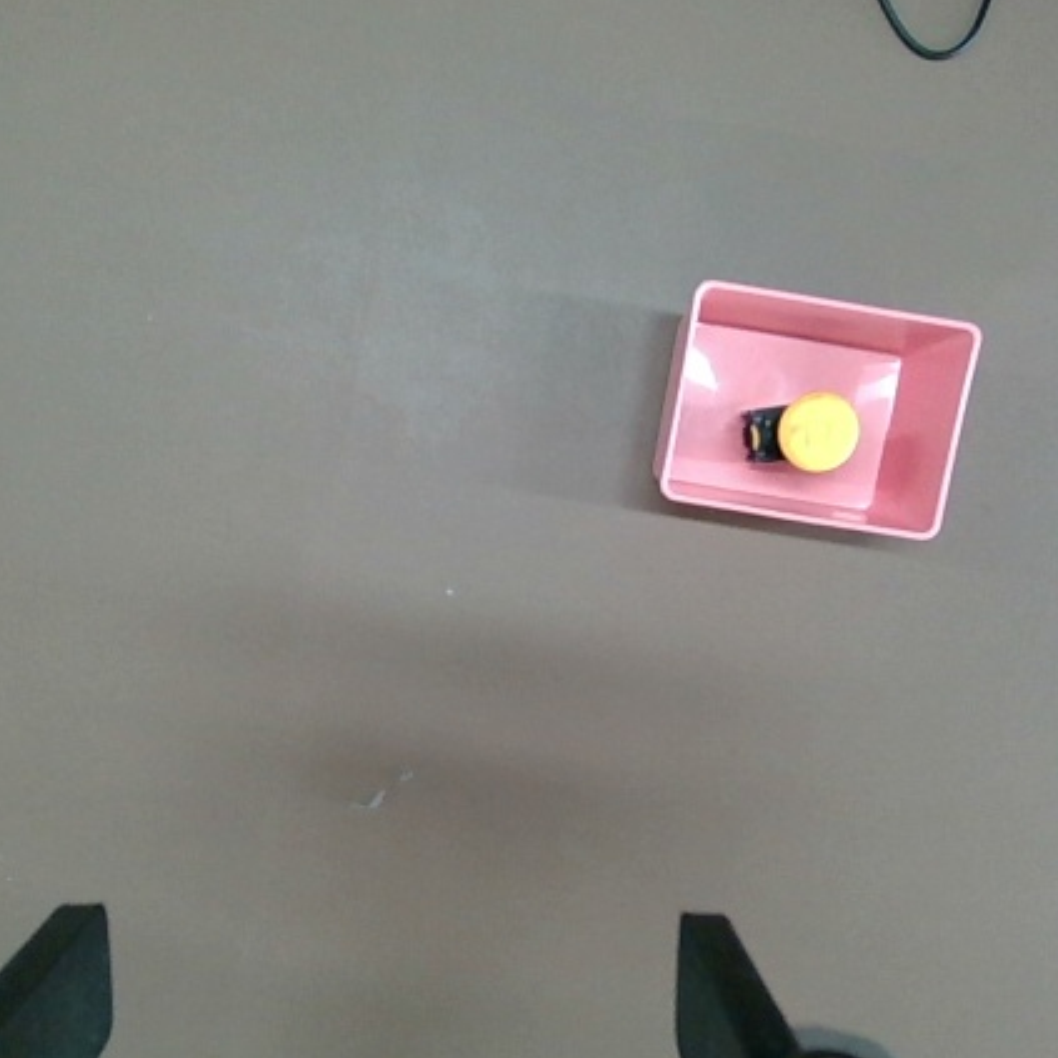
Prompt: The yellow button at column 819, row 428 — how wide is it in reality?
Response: 0.038 metres

